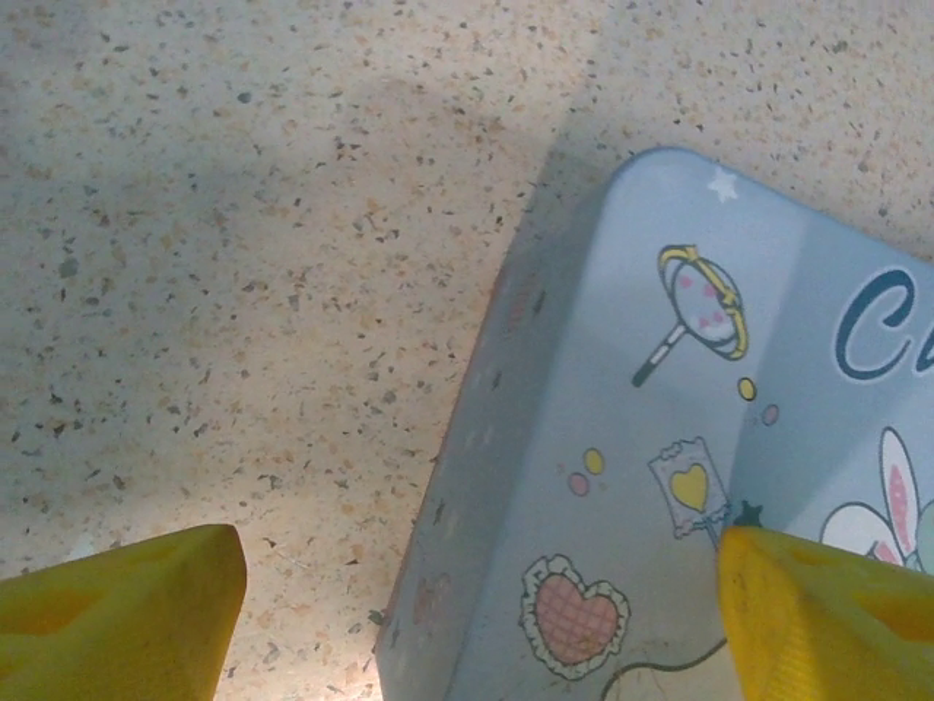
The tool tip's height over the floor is 6.4 centimeters.
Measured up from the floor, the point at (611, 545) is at 7.3 centimeters.
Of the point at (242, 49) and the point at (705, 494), the point at (242, 49) is lower.
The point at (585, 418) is 7.3 centimeters above the floor.
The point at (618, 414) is 7.3 centimeters above the floor.
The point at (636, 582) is 7.3 centimeters above the floor.
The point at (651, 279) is 7.4 centimeters above the floor.
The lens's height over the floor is 15.6 centimeters.
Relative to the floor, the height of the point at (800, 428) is 7.4 centimeters.
